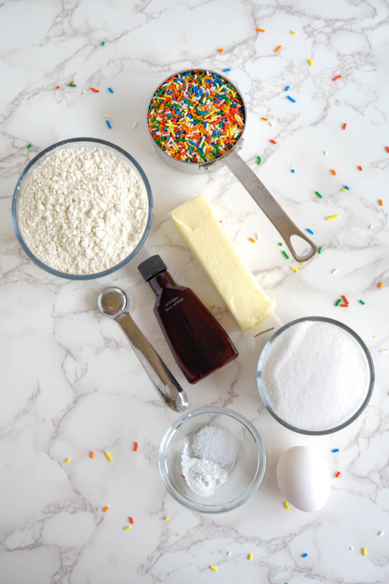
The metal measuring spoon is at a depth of 56.6 centimetres.
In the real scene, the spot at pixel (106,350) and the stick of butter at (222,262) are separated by 12.9 centimetres, point to point.
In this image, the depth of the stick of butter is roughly 54.6 centimetres.
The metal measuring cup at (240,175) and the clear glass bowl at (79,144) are 14.3 centimetres apart.
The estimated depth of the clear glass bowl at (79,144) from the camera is 55.9 centimetres.
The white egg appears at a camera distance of 52.7 centimetres.
